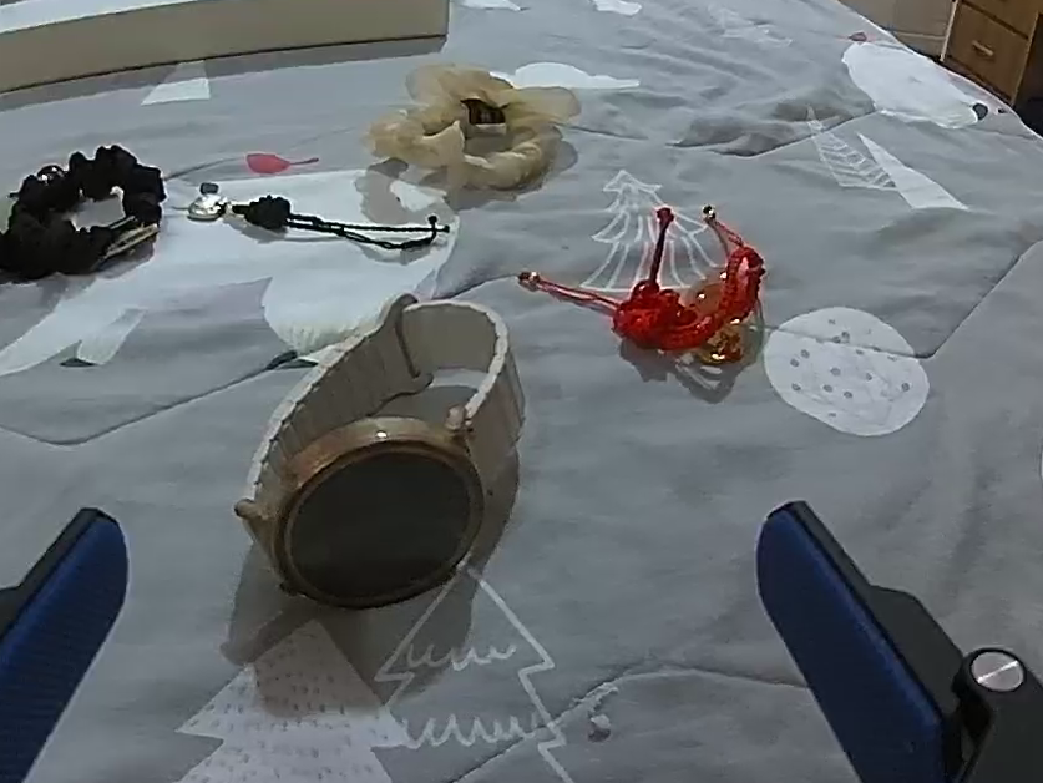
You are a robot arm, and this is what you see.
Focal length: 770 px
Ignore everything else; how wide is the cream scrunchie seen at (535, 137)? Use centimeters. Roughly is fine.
Approximately 7 cm.
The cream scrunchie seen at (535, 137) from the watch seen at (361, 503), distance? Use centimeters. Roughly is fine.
Approximately 20 cm.
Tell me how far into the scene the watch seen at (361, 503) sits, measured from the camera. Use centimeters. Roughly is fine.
Approximately 14 cm.
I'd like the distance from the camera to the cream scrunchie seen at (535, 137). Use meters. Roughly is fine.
Approximately 0.30 m.
